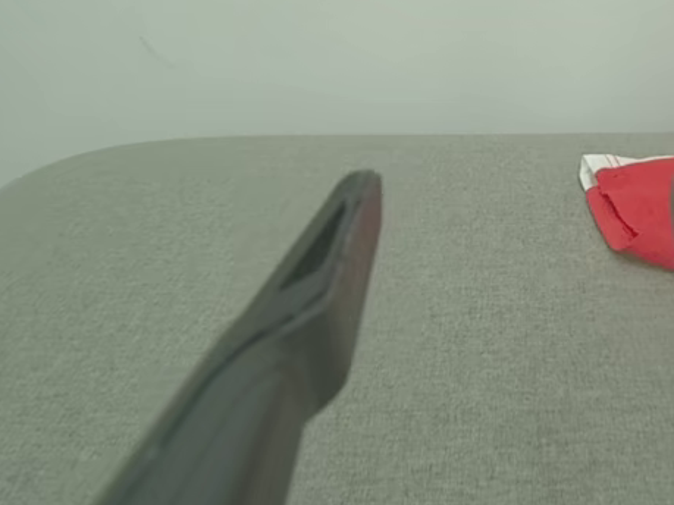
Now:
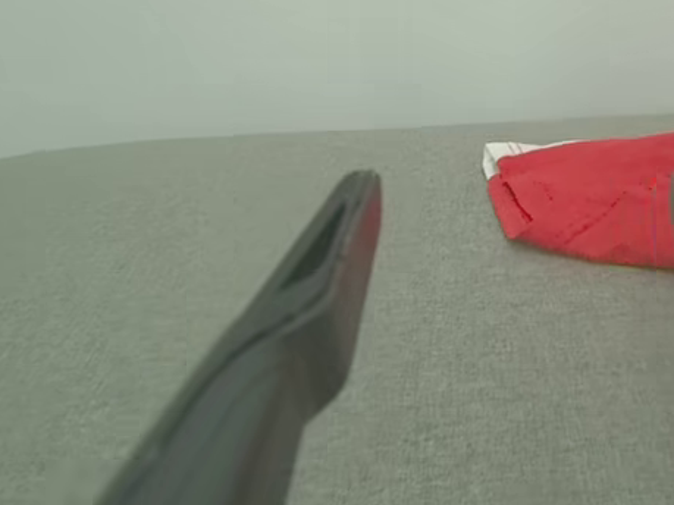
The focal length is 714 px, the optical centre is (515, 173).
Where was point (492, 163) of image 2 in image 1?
[589, 175]
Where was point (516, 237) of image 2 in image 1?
[620, 249]
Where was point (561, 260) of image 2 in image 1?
[667, 276]
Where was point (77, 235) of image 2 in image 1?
[194, 226]
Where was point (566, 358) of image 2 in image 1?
out of view
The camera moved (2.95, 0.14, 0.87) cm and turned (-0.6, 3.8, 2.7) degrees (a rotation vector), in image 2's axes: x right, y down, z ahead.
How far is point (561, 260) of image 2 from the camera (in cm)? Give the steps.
Match in image 1: (667, 276)
Lens distortion: small
With the camera's turn undone = (667, 276) rotated by (0.6, -3.8, -2.7) degrees = (622, 261)
Disparity in x = 622 − 561 = 61 px
Pixels from centre = 622 − 515 = 107 px
Depth = (focal length × move right − pixels from centre × move ahead) ÷ disparity = (714 × 2.95 − 107 × 0.87) ÷ 61 = (2106.3 − 93.09) ÷ 61 = 2013.21 ÷ 61 = 33.0 cm
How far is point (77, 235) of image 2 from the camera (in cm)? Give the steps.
Match in image 1: (194, 226)
Lens distortion: too large to triangulate
Depth ≈ 36.4 cm
